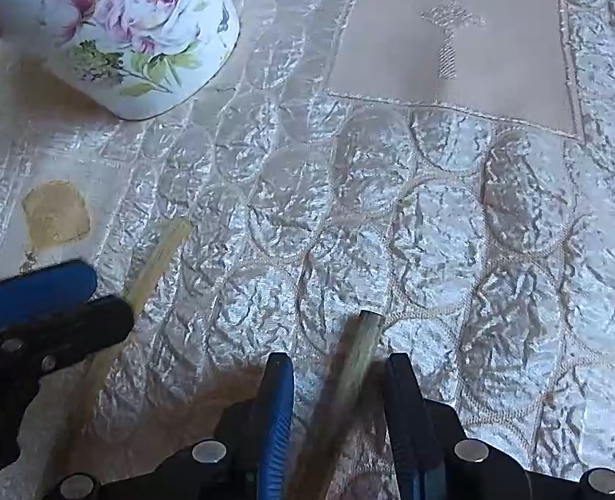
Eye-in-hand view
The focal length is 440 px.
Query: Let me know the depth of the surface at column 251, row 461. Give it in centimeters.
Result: Close to 7.8 centimeters.
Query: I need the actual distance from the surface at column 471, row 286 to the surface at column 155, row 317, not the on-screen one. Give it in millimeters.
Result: roughly 112 millimeters
